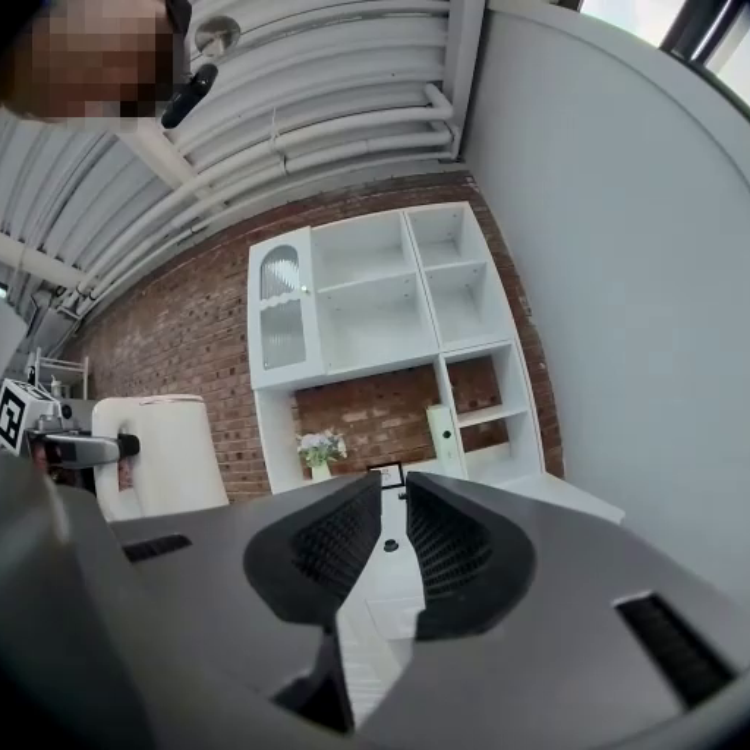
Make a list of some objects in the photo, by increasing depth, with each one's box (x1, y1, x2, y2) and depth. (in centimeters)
- flower bouquet in vase: [297, 431, 347, 482]; 78.2 cm
- black picture frame: [366, 461, 406, 489]; 91.9 cm

